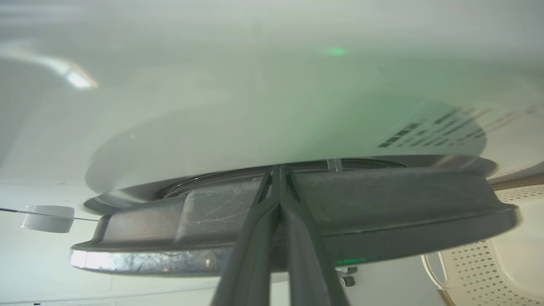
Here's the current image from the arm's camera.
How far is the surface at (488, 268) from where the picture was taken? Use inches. 14.0
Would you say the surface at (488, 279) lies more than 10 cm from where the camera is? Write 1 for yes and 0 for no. 1
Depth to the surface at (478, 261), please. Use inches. 14.2
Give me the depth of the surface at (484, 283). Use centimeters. 35.0
